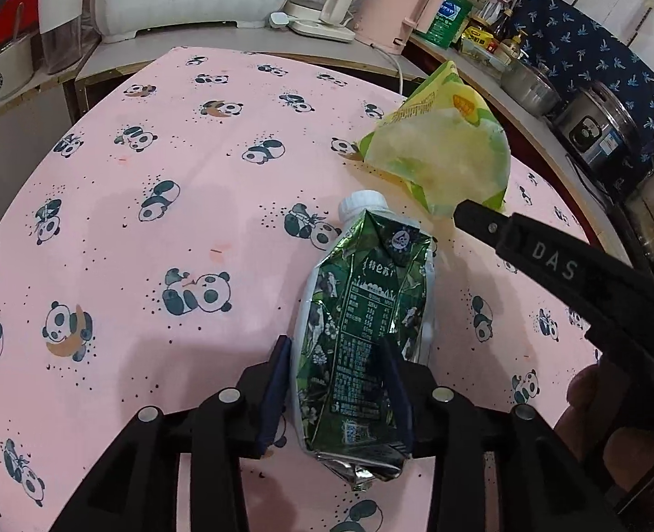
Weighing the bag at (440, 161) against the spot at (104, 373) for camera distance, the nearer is the spot at (104, 373).
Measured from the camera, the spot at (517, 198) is twenty-eight centimetres away.
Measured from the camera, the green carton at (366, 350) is eleven centimetres away.
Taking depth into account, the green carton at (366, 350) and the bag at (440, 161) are thirteen centimetres apart.
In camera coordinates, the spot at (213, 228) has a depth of fourteen centimetres.
